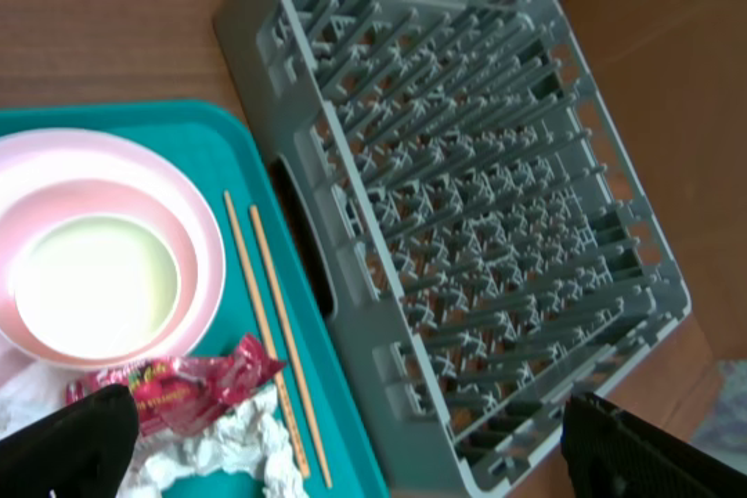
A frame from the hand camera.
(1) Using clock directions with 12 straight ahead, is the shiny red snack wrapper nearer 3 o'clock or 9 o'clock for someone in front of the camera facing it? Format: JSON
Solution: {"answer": "3 o'clock"}
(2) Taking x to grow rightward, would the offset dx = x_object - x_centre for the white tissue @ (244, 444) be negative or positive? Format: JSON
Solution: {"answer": "negative"}
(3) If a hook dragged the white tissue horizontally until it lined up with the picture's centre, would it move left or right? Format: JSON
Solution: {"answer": "right"}
